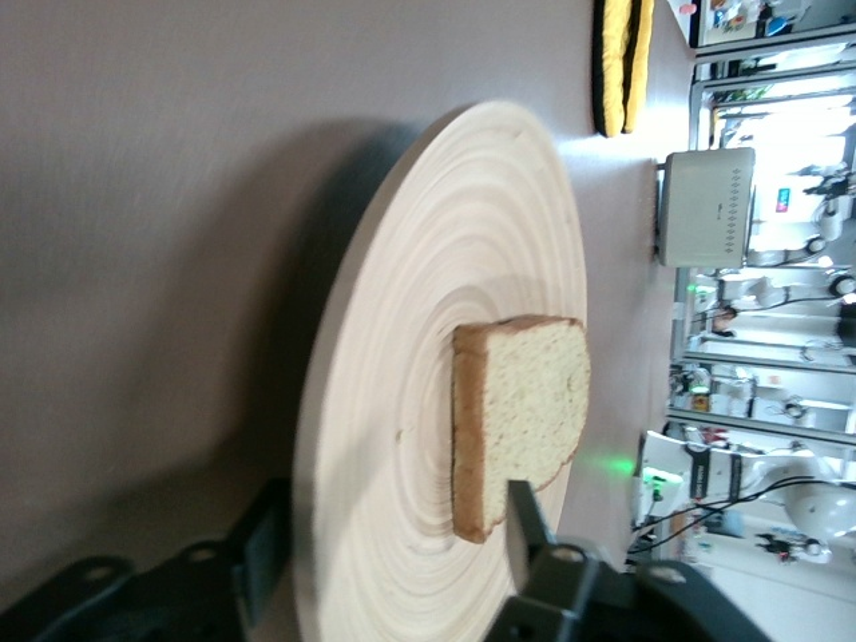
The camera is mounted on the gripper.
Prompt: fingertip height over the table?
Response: The drop is 2.1in.

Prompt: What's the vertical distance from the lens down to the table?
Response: It's 5.4in up.

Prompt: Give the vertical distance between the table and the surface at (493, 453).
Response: It's 1.4in up.

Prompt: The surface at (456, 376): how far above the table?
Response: It's 0.7in up.

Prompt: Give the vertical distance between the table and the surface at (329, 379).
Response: It's 1.9in up.

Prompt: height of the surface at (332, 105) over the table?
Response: It's 0.0in up.

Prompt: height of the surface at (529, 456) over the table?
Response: It's 1.7in up.

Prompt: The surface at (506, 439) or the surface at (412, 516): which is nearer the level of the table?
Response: It's the surface at (412, 516).

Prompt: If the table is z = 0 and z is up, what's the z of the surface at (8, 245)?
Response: It's 0.0in up.

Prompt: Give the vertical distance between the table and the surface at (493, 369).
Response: It's 1.3in up.

